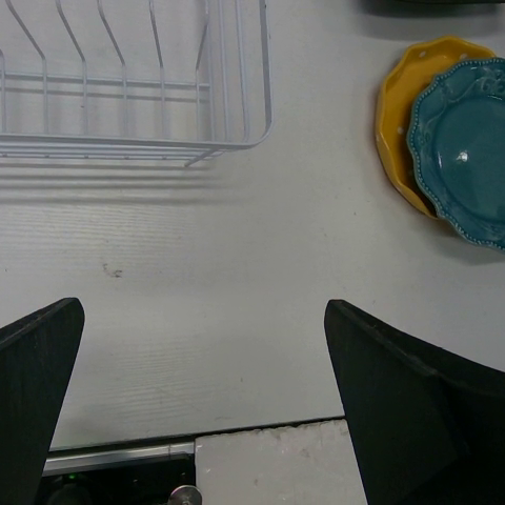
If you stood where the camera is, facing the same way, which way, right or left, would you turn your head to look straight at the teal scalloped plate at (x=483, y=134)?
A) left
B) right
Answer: B) right
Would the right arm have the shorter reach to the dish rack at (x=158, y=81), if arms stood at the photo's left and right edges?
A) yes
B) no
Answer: B) no
